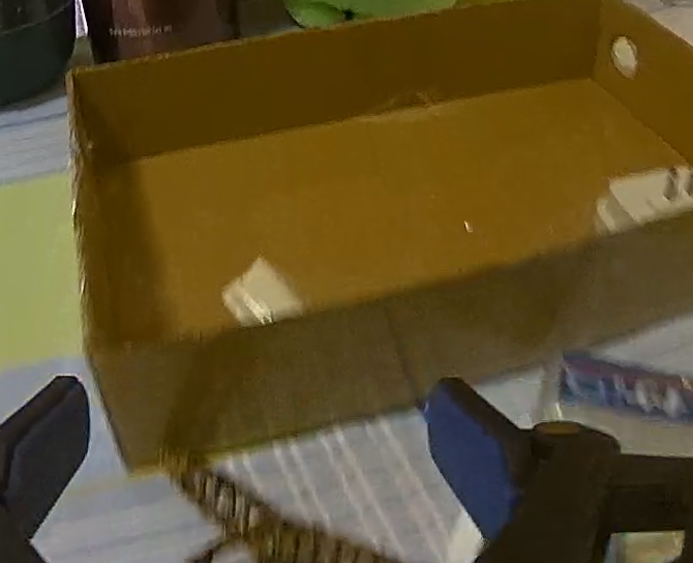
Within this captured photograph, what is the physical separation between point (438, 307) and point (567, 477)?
0.172m

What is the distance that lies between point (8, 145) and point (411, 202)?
0.251m

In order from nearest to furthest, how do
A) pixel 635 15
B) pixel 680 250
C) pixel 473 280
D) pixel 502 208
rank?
pixel 473 280, pixel 680 250, pixel 502 208, pixel 635 15

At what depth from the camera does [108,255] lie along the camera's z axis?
0.360 m

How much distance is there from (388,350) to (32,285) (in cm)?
18.3

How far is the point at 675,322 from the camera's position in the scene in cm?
32.7

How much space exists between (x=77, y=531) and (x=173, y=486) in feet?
0.127

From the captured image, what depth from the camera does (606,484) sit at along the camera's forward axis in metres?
0.092

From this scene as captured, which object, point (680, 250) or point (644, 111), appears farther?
point (644, 111)

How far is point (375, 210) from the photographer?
1.277 feet

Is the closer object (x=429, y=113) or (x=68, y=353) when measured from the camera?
(x=68, y=353)

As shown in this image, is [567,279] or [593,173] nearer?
[567,279]

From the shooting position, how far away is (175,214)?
1.266 feet

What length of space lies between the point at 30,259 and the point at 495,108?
28.8cm

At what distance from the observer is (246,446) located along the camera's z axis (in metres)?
0.282

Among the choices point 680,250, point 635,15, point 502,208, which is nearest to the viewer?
point 680,250

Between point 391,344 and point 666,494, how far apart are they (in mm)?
178

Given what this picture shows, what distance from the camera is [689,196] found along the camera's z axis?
1.122ft

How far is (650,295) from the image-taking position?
12.02 inches

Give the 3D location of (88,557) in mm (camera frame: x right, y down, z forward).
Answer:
(-86, 97, 244)

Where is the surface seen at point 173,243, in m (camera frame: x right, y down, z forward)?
(-0.084, -0.018, 0.368)

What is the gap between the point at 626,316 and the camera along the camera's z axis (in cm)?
30.9

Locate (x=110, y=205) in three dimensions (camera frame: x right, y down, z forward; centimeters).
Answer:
(-12.2, -3.9, 38.8)
